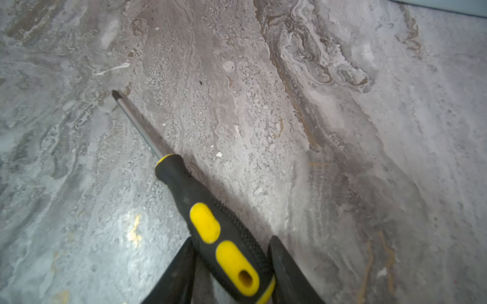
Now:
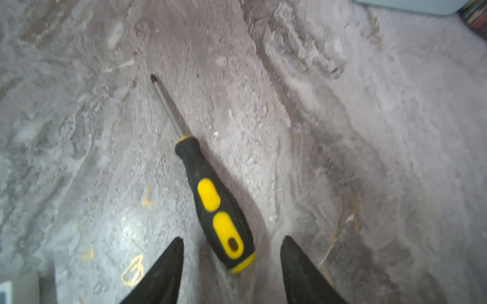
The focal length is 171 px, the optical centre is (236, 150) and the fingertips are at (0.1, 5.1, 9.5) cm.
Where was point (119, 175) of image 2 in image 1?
[103, 200]
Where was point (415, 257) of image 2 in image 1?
out of view
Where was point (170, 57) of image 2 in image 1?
[170, 60]
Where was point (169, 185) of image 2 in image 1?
[161, 217]
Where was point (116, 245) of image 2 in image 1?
[94, 289]
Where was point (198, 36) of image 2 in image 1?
[203, 36]
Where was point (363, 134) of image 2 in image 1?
[399, 163]
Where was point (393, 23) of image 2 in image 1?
[435, 26]
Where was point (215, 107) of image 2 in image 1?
[220, 122]
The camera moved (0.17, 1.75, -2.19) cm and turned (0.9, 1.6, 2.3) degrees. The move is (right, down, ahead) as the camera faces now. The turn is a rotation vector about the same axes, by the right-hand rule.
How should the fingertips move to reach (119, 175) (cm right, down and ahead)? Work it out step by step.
Match in image 1: (103, 200)
Lens distortion: small
Corrected for the turn = (103, 200) rotated by (-0.9, -1.6, -2.3) degrees = (97, 210)
Shift in y = 210 - 175 = 35 px
Pixels from centre = 210 - 150 = 60 px
Depth = (focal length * move down - pixels from centre * move ahead) / shift = (171 * 1.75 - 60 * (-2.19)) / 35 = (299.25 - (-131.4)) / 35 = 430.65 / 35 = 12.3 cm
Right of the camera = (x - centre x) * depth / focal length = (119 - 236) * 12.3 / 171 = -8.4 cm
Down from the camera = (y - centre y) * depth / focal length = (175 - 150) * 12.3 / 171 = 1.8 cm
Offset = (right, down, depth) - fingertips = (-8.4, 1.8, 12.3) - (0.1, 5.1, 9.5) = (-8.5, -3.3, 2.8) cm
Between the fingers? no
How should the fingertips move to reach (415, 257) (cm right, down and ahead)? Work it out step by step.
Match in image 1: out of view, so can't triangulate
Depth ~ 11.0 cm
Right of the camera ~ 11.6 cm
Down from the camera ~ 6.4 cm
Offset = (right, down, depth) - fingertips = (11.6, 6.4, 11.0) - (0.1, 5.1, 9.5) = (11.5, 1.3, 1.5) cm
Between the fingers? no
